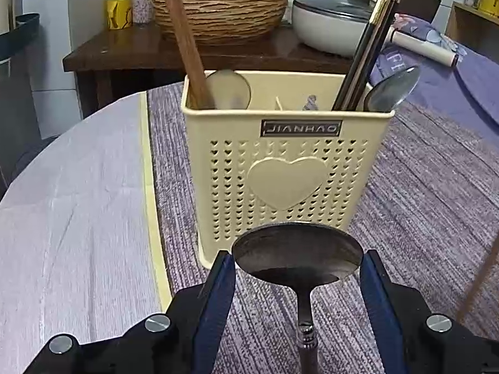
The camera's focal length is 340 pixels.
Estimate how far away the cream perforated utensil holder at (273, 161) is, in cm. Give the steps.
True size ≈ 13.3 cm
Edge pixels: (191, 173), (377, 150)
Size in pixels = √((377 − 191)² + (173 − 150)²) = 187 px
Distance from the camera = focal length × true size ÷ size in pixels = 340 × 13.3 ÷ 187 = 24.2 cm
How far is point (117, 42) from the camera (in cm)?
81.3
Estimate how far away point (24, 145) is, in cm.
76.2
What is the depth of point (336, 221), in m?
0.288
